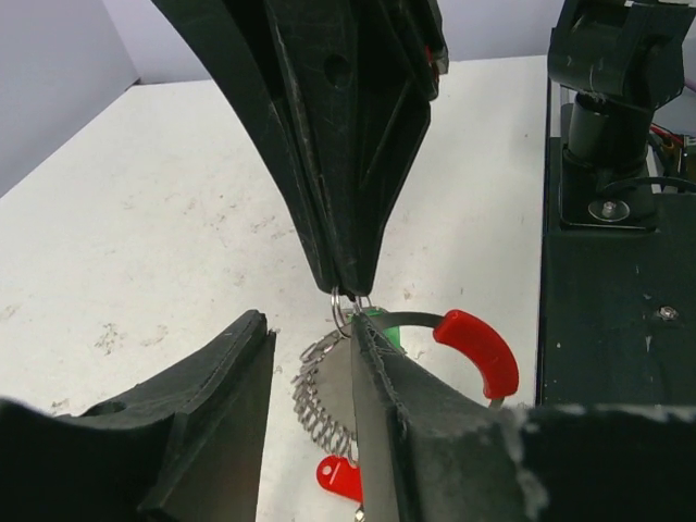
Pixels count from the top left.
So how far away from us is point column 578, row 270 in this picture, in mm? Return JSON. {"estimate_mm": 369}
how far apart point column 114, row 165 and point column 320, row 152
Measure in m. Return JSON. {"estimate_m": 0.593}
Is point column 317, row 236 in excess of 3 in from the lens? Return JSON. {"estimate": true}
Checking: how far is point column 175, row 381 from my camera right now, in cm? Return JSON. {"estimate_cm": 8.6}
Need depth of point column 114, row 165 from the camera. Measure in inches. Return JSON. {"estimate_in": 25.2}
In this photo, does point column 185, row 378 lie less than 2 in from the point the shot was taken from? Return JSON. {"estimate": false}
